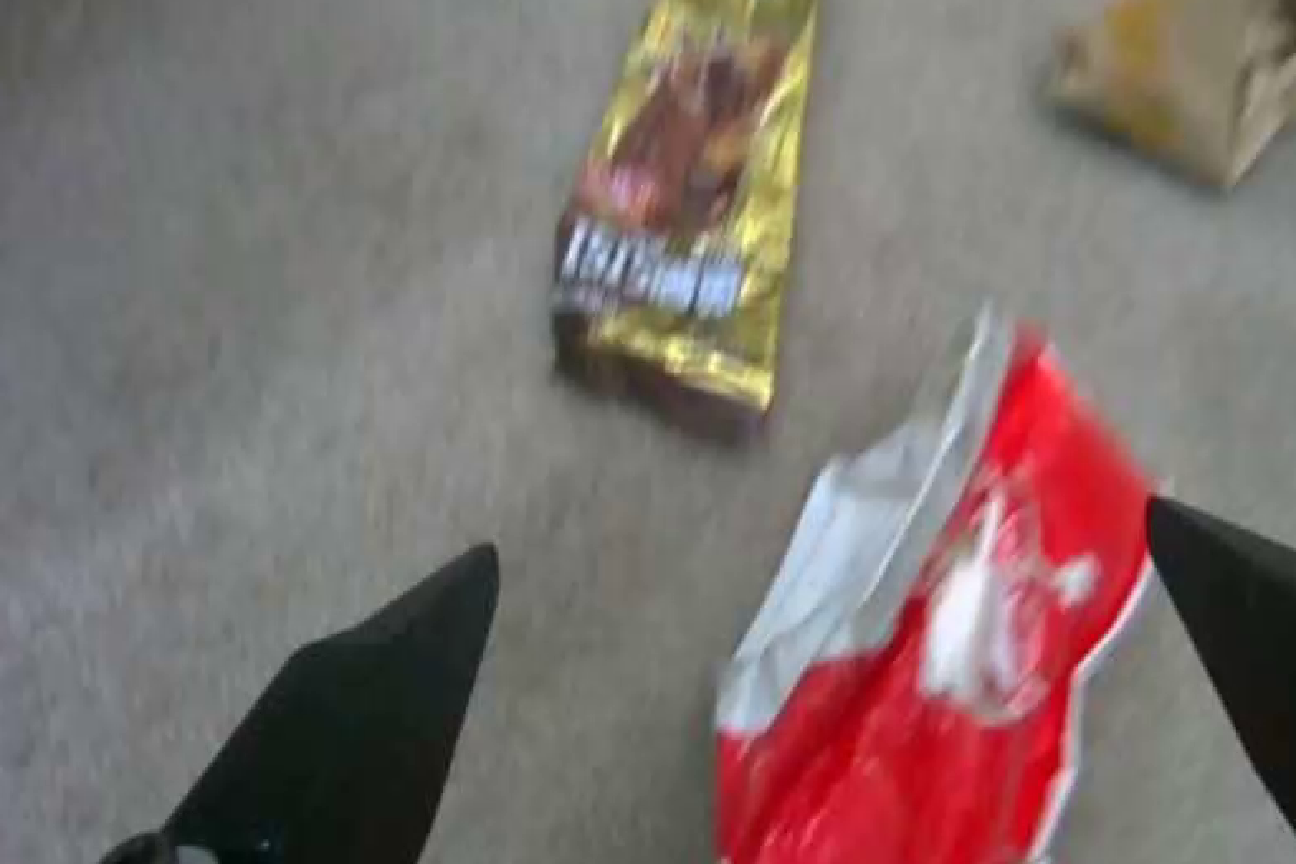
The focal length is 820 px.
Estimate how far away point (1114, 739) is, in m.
0.24
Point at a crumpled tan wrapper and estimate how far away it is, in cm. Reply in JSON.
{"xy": [1257, 25], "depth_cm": 35.2}
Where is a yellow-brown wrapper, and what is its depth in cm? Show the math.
Location: (695, 200)
Edge pixels: (598, 132), (800, 157)
Size in the image = √((800 − 598)² + (157 − 132)²) = 204 px
True size ≈ 7.3 cm
Depth = focal length × true size / size in the image = 820 × 7.3 / 204 = 29.3 cm
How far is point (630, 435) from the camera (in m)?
0.25
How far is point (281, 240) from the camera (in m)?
0.26
